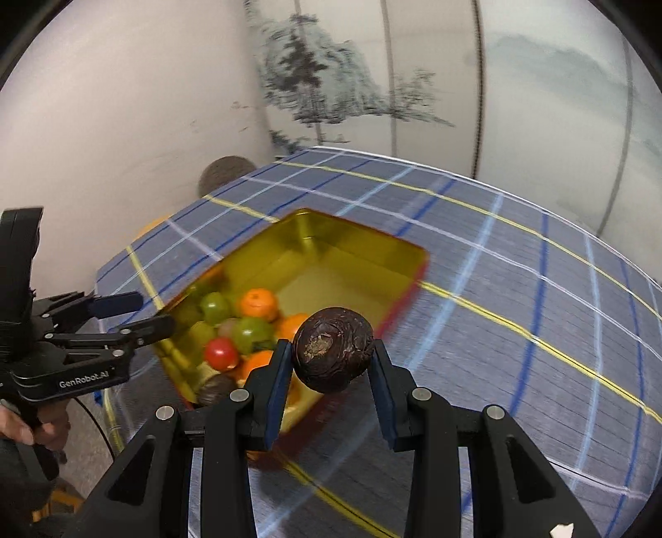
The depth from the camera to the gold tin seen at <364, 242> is 0.280 m.
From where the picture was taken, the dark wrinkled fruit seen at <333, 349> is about 0.101 m away.
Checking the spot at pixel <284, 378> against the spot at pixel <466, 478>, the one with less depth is the spot at pixel <284, 378>.
